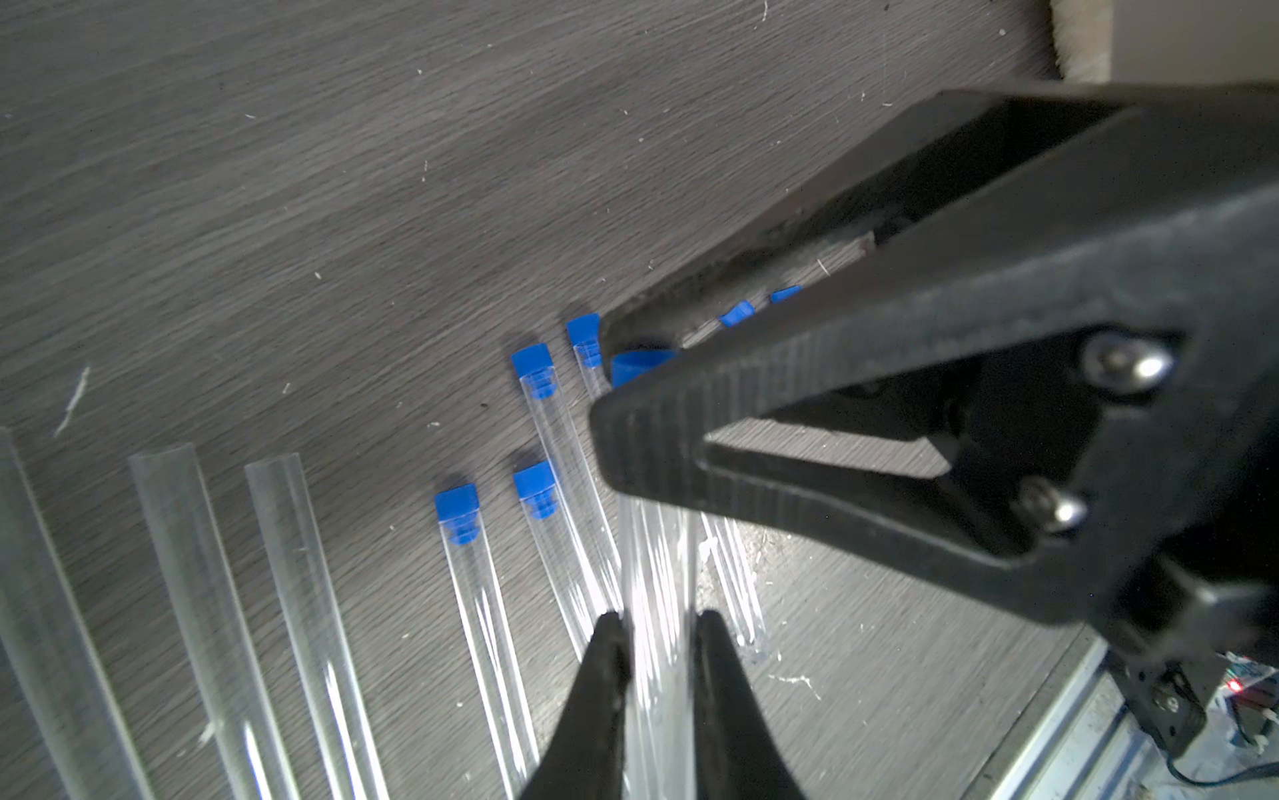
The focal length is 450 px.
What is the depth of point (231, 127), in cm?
17.3
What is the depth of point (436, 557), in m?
0.179
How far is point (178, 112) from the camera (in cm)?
16.8
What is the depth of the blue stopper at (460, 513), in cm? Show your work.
Real size ~ 2.2 cm
Opposite edges: (452, 489), (470, 542)
Size in pixels = sqrt((470 - 452)**2 + (542 - 489)**2) = 56 px
Depth = focal length * real size / size in pixels = 450 * 2.2 / 56 = 17.7 cm
